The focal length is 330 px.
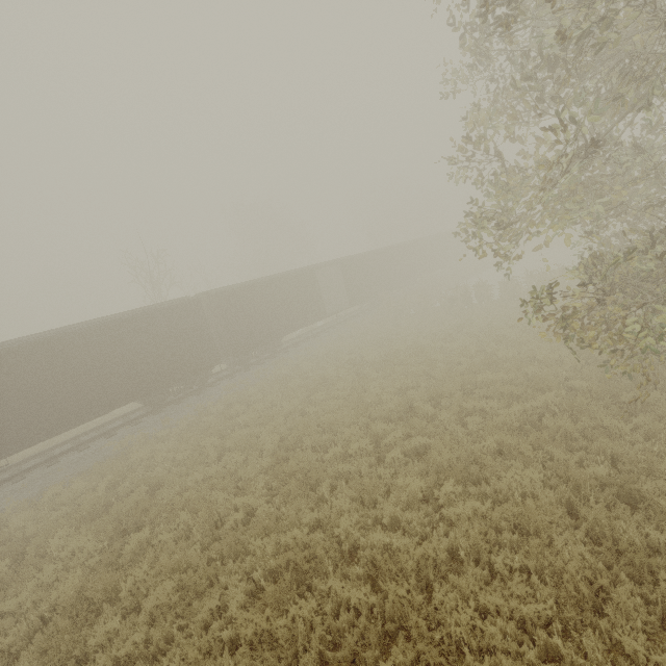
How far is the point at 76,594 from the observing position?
655 centimetres

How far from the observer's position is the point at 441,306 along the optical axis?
23.3m

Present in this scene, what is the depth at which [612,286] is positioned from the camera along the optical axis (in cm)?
646

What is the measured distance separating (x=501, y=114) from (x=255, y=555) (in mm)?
11214

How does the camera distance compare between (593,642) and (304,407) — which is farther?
(304,407)

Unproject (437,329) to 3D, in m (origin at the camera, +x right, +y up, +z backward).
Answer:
(5.78, 0.20, -18.39)

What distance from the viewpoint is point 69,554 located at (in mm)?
7801

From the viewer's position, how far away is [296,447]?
34.3 feet

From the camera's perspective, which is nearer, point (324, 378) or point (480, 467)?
point (480, 467)

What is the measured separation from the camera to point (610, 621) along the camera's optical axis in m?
4.24

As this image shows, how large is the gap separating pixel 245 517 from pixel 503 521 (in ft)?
18.5

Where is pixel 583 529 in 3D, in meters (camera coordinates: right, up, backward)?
(4.01, -3.14, -5.34)

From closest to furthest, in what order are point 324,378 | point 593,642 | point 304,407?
point 593,642 < point 304,407 < point 324,378

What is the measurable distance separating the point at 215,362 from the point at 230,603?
1312cm

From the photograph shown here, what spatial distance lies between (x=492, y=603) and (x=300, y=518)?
399cm

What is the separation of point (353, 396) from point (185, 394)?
9.84m

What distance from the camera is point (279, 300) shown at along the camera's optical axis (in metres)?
21.0

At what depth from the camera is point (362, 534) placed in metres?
6.59

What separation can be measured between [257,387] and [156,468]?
6348 millimetres

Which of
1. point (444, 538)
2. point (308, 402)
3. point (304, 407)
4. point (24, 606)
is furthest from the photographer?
point (308, 402)

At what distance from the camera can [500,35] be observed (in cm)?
664

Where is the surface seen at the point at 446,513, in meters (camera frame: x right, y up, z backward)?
(2.25, -3.56, -6.57)

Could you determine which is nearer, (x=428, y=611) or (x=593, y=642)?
(x=593, y=642)
